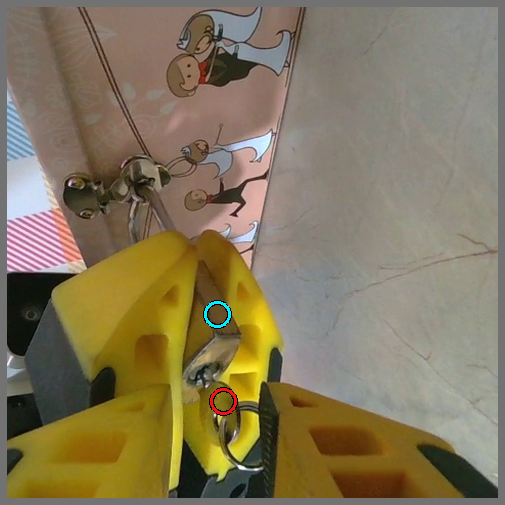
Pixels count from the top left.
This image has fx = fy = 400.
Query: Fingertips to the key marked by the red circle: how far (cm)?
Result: 1 centimetre from the fingertips.
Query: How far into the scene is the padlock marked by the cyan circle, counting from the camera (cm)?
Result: Depth: 10 centimetres.
